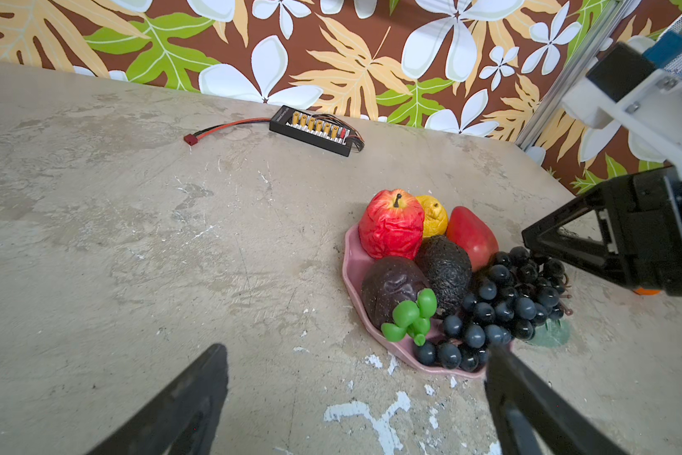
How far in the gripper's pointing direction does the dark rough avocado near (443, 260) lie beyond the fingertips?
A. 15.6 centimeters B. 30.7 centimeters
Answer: A. 15.6 centimeters
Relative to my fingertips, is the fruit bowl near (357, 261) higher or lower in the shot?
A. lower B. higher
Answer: B. higher
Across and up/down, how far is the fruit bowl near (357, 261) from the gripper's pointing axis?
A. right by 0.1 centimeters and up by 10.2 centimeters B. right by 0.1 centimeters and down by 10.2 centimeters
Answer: B. right by 0.1 centimeters and down by 10.2 centimeters
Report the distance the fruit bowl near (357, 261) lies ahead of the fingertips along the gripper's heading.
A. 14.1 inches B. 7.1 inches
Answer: B. 7.1 inches
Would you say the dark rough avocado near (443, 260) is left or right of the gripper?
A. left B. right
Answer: B. right
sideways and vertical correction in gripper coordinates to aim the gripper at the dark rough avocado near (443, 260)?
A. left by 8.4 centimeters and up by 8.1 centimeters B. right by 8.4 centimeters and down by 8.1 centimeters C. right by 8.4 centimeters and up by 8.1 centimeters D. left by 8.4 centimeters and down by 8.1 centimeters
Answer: B. right by 8.4 centimeters and down by 8.1 centimeters
